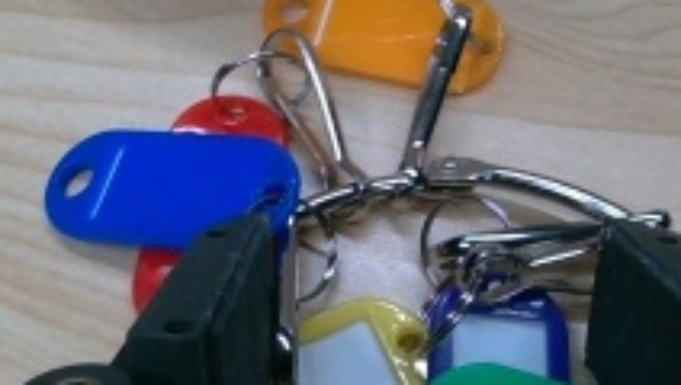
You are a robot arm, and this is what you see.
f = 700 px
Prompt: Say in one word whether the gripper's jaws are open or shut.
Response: Open

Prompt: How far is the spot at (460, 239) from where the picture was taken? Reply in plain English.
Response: 111 mm.

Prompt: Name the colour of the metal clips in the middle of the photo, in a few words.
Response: Shiny silver

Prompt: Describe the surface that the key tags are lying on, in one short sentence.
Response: They are on a pale surface with a wood grain pattern.

